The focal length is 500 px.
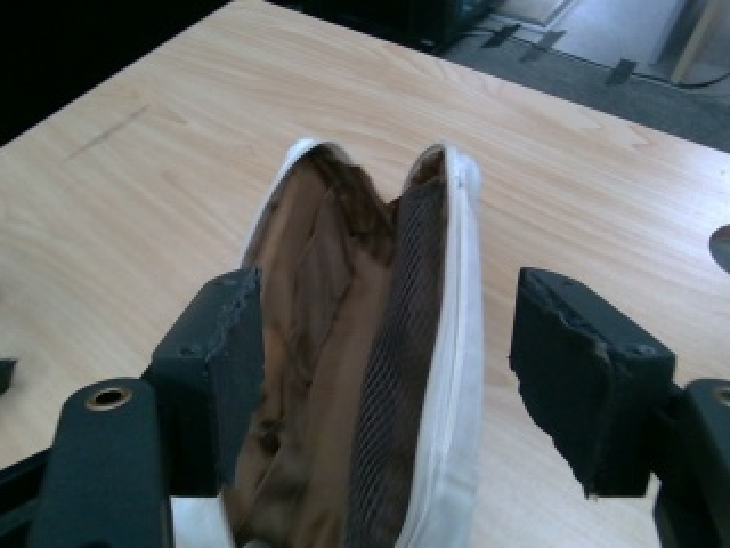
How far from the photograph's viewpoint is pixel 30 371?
0.302 metres

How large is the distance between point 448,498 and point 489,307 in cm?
16.8

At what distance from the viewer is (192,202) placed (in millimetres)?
377

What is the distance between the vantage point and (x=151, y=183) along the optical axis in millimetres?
391

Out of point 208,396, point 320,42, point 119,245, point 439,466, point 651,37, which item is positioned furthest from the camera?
point 651,37

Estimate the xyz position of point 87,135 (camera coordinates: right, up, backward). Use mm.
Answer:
(-249, 124, -435)

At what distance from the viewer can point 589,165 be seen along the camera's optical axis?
1.207 ft

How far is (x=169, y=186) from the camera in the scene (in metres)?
0.389

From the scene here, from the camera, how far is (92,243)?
360 millimetres

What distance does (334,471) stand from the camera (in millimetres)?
245

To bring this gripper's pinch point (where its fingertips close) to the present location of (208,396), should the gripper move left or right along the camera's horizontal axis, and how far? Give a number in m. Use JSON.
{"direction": "left", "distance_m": 0.027}

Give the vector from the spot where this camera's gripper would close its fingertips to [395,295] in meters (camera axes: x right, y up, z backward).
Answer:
(0.009, -0.004, -0.120)

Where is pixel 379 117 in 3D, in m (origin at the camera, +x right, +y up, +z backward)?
(0.012, 0.131, -0.417)

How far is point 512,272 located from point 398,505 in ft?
0.617

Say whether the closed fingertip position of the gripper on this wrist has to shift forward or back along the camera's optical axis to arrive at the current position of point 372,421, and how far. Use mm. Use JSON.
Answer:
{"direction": "forward", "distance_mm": 92}

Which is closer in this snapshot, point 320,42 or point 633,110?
point 320,42

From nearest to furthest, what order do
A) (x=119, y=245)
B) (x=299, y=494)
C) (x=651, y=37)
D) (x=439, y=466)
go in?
(x=439, y=466), (x=299, y=494), (x=119, y=245), (x=651, y=37)

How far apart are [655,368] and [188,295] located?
0.990ft

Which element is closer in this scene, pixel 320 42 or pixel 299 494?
pixel 299 494

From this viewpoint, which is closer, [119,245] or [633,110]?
[119,245]

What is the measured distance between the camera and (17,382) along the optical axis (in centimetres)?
29.8

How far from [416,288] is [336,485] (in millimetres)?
105

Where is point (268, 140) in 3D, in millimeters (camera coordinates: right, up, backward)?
(-81, 111, -411)

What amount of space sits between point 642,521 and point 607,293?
0.416ft

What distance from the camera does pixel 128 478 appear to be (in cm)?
5.2

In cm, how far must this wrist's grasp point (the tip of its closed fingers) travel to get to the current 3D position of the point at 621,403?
5.4

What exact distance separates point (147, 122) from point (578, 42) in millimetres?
1549
